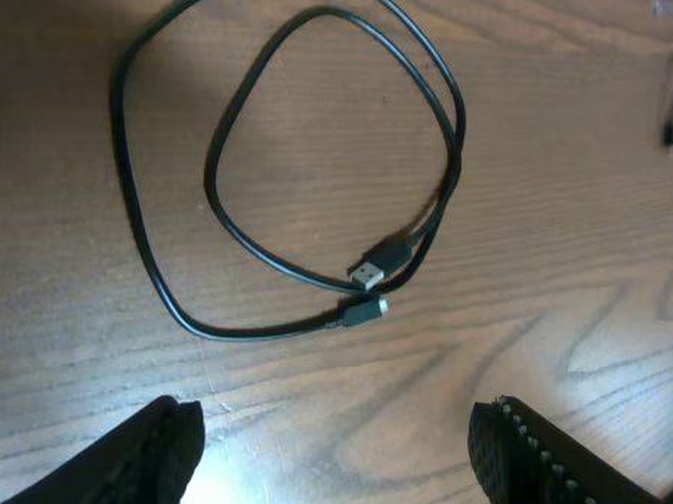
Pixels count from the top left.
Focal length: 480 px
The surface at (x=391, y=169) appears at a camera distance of 263mm.
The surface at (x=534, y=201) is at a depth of 323mm.
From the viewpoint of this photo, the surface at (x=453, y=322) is 285mm away.
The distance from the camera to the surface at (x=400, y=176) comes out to 266mm.
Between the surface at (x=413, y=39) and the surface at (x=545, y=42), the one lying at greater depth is the surface at (x=545, y=42).
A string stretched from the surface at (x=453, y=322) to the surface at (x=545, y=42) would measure 206mm.
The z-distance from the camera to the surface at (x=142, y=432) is 78mm.
